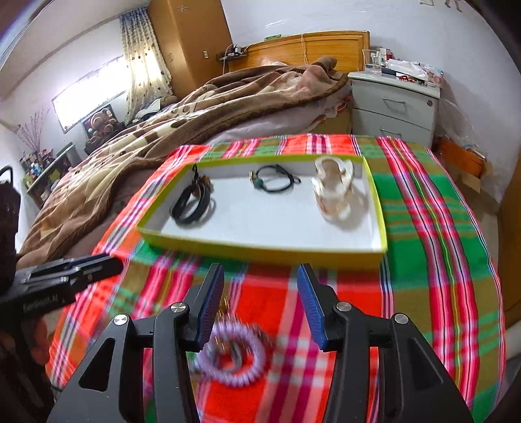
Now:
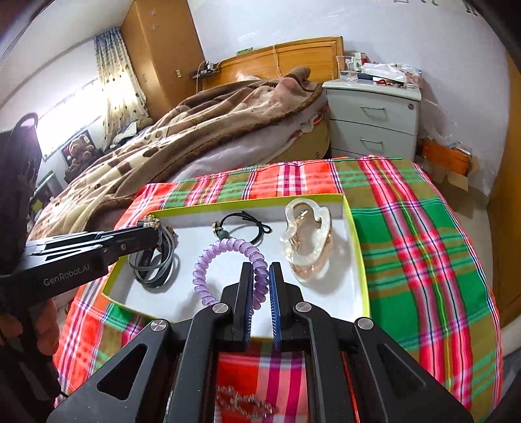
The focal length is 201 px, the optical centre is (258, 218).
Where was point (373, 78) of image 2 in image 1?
[397, 74]
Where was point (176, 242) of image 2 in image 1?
[212, 189]
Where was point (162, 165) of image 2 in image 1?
[193, 133]
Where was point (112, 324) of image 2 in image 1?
[140, 259]
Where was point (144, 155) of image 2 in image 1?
[172, 126]
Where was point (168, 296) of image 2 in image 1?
[203, 231]
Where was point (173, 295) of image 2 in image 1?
[208, 230]
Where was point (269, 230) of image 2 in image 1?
[299, 181]
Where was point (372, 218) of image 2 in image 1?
[386, 180]
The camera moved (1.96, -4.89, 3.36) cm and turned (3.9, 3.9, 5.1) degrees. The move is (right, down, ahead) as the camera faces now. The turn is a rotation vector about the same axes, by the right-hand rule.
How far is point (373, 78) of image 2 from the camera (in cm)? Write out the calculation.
In image 1: (397, 74)
Lens distortion: too large to triangulate
Depth ≈ 60.6 cm
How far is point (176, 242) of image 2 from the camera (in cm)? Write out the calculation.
In image 1: (212, 189)
Lens distortion: too large to triangulate
Depth ≈ 25.5 cm
